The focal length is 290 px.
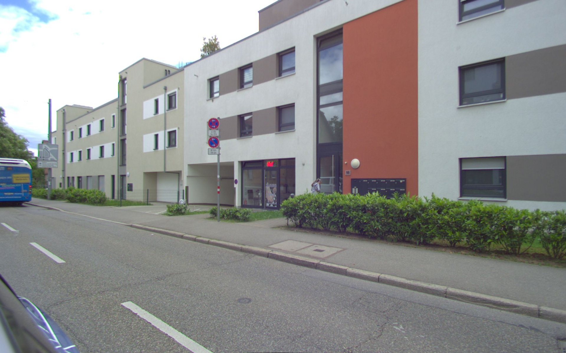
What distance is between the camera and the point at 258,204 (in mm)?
17784

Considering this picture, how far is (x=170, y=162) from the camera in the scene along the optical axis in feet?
73.7

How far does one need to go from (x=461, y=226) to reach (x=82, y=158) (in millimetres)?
41736

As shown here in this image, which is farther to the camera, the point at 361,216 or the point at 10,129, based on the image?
the point at 10,129

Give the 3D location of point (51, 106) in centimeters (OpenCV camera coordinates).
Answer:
(-2076, -618, 2691)

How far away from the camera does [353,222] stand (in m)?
7.76

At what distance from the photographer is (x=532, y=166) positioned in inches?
340

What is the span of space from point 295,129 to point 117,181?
2231 centimetres

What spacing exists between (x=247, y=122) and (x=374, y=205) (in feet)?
44.6

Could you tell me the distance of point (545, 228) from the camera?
5196mm

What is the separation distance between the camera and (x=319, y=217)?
8299mm

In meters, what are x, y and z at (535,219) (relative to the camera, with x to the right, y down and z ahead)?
(4.60, 0.77, 5.26)

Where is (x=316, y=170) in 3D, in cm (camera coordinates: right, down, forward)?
(180, -21, 1396)

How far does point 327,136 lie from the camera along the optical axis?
1481 cm

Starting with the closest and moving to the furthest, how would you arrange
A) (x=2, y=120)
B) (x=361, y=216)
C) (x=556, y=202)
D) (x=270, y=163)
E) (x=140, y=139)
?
(x=361, y=216)
(x=556, y=202)
(x=270, y=163)
(x=140, y=139)
(x=2, y=120)

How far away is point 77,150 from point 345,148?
127 ft

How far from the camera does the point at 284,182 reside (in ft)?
66.0

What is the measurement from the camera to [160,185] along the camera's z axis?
26.1 meters

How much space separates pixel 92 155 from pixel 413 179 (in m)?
35.7

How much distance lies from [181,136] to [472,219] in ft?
63.9

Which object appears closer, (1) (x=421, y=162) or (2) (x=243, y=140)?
(1) (x=421, y=162)

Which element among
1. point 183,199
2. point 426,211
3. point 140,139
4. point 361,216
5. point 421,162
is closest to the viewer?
point 426,211
